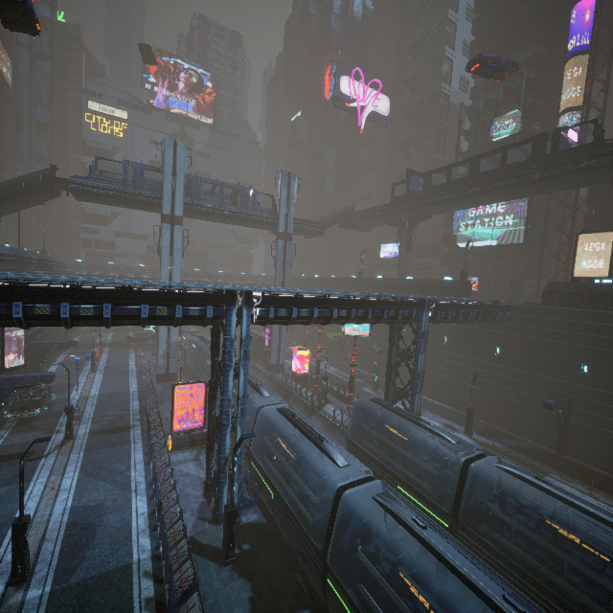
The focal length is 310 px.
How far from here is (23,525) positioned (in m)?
12.0

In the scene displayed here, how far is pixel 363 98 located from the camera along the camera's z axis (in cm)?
5956

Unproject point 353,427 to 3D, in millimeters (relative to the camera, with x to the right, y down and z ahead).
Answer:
(3299, 8431, 21328)

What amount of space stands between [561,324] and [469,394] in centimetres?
1110

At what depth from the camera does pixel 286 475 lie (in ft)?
53.4

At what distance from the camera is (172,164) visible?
3388cm

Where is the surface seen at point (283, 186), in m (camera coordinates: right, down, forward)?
(-3.10, -15.87, 40.47)

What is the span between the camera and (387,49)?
64688 mm

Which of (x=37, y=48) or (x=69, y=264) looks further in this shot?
(x=37, y=48)

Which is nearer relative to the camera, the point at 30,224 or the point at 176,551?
the point at 176,551

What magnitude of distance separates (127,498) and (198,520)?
4.54 metres

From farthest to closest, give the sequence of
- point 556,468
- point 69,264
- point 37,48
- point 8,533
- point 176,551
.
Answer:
point 37,48
point 69,264
point 556,468
point 8,533
point 176,551

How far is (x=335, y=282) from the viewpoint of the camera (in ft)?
177

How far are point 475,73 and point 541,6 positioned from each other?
22.3m

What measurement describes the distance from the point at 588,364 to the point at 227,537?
28.3 meters

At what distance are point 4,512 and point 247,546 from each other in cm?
1255

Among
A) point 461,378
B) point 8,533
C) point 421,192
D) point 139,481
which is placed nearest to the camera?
point 8,533

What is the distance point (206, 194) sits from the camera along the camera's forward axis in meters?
41.7

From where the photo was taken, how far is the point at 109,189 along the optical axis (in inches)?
1254

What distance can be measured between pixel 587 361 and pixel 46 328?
5378cm

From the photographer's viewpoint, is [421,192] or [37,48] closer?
[421,192]

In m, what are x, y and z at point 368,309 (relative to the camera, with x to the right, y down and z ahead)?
(3.86, 0.21, 19.14)

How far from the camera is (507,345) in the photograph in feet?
95.9
